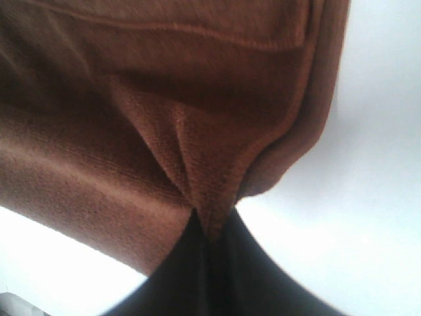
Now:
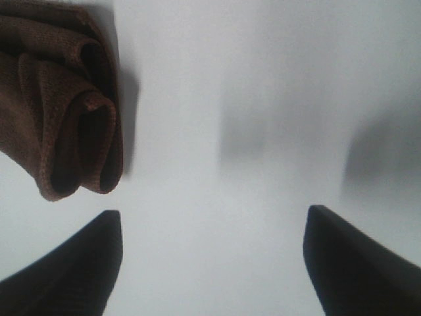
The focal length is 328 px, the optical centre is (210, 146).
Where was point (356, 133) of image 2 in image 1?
out of view
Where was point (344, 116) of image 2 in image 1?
out of view
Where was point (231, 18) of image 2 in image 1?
out of view
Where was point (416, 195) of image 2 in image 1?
out of view
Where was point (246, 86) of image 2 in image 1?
out of view
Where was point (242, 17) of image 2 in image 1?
out of view
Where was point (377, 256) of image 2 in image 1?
on the gripper
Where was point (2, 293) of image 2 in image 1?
on the gripper
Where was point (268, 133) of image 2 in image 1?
out of view
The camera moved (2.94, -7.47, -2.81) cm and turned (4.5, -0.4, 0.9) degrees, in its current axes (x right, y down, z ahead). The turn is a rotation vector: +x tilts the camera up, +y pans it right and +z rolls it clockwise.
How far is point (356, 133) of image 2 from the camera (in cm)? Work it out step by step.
In image 1: out of view, so can't triangulate
Depth ≈ 14.4 cm
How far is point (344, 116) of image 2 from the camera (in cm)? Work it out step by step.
In image 1: out of view, so can't triangulate
Depth ≈ 14.4 cm
